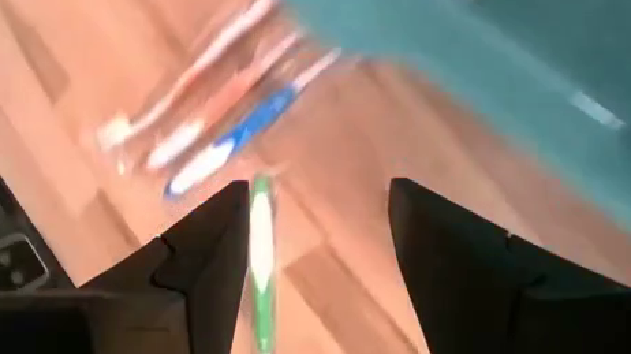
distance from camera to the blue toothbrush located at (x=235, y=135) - 10 inches
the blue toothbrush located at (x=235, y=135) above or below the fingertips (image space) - above
